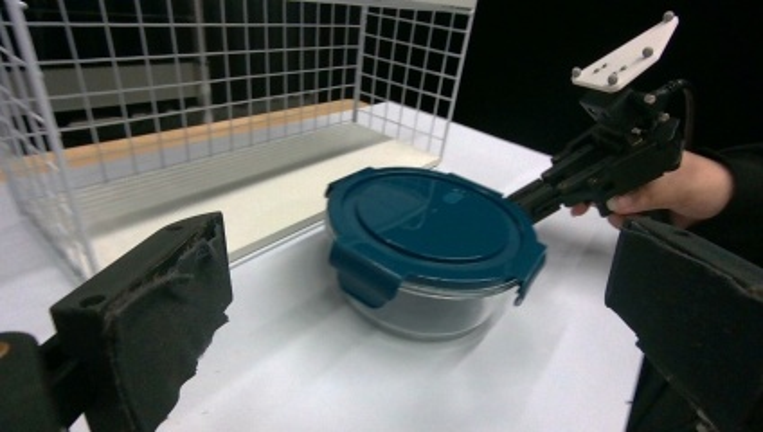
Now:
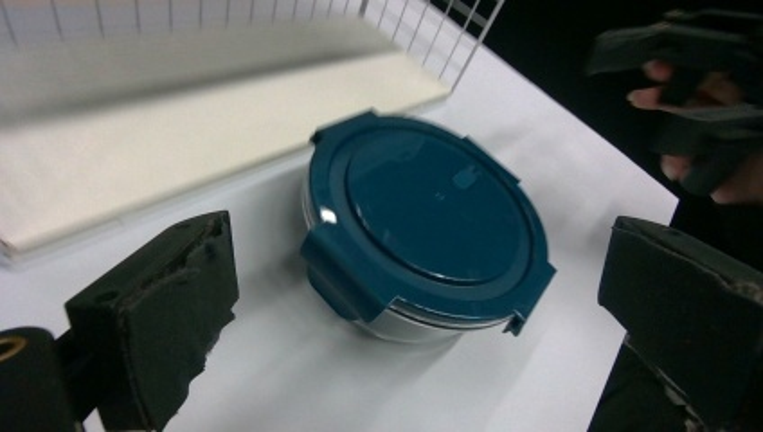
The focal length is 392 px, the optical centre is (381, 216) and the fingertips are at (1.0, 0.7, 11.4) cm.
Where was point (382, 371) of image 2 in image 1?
[421, 365]
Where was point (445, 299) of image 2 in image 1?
[453, 271]
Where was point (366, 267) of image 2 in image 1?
[381, 257]
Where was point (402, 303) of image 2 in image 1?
[415, 278]
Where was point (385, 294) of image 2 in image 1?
[401, 272]
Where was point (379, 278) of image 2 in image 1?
[393, 263]
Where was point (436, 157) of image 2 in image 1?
[426, 187]
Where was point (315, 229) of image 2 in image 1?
[338, 240]
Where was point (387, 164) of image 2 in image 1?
[388, 196]
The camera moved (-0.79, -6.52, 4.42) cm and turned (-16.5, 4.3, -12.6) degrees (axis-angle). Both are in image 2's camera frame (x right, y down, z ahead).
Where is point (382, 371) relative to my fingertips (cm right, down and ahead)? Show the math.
Match in image 1: (421, 365)
Lens distortion: small
Corrected for the turn = (421, 365) rotated by (16.5, -4.3, 12.6) degrees = (371, 248)
Disparity in y = 248 − 371 = -123 px
Pixels from centre = 248 − 216 = 32 px
Depth = (focal length × move down − pixels from centre × move ahead) / disparity = (392 × (-6.52) − 32 × 4.42) / (-123) = (-2555.84 − 141.44) / (-123) = -2697.28 / (-123) = 21.9 cm
Right of the camera = (x − centre x) × depth / focal length = (382 − 381) × 21.9 / 392 = 0.1 cm
Down from the camera = (y − centre y) × depth / focal length = (371 − 216) × 21.9 / 392 = 8.7 cm
From the fingertips = (right, down, depth) − fingertips = (0.1, 8.7, 21.9) − (1.0, 0.7, 11.4) = (-0.9, 8.0, 10.5) cm
Would the fingertips close on that exact spot? no
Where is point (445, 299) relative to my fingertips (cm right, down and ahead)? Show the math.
Match in image 1: (453, 271)
Lens distortion: small
Corrected for the turn = (453, 271) rotated by (16.5, -4.3, 12.6) degrees = (422, 169)
Disparity in y = 169 − 299 = -130 px
Pixels from centre = 169 − 216 = -47 px
Depth = (focal length × move down − pixels from centre × move ahead) / disparity = (392 × (-6.52) − (-47) × 4.42) / (-130) = (-2555.84 − (-207.74)) / (-130) = -2348.1 / (-130) = 18.1 cm
Right of the camera = (x − centre x) × depth / focal length = (445 − 381) × 18.1 / 392 = 3.0 cm
Down from the camera = (y − centre y) × depth / focal length = (299 − 216) × 18.1 / 392 = 3.8 cm
From the fingertips = (right, down, depth) − fingertips = (3.0, 3.8, 18.1) − (1.0, 0.7, 11.4) = (2.0, 3.1, 6.7) cm
Would the fingertips close on that exact spot? no
